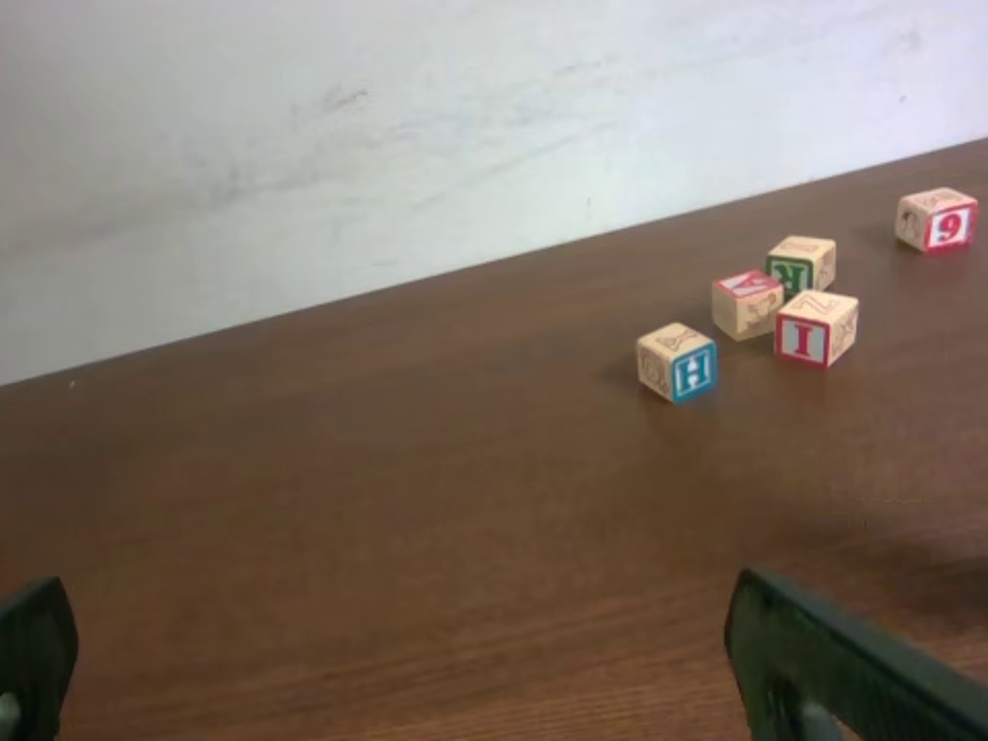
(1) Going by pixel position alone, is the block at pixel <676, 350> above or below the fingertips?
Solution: Above
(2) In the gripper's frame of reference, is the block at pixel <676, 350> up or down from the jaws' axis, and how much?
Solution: Down: 8.1 centimeters
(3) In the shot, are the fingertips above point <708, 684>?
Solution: Yes
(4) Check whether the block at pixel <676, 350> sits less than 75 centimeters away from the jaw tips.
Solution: Yes
